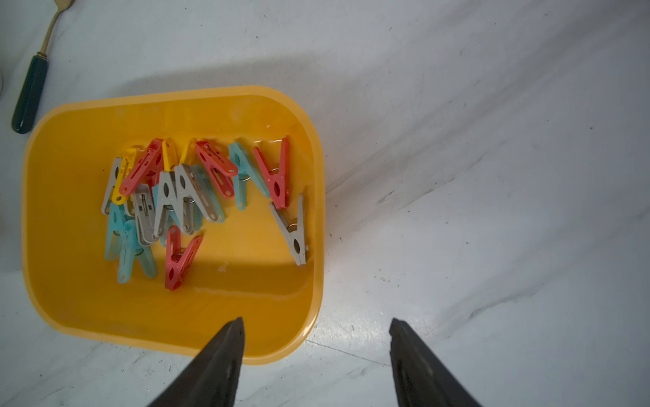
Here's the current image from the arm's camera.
Under 200 millimetres from my fingertips to the yellow box seen at x=244, y=278?
Answer:
yes
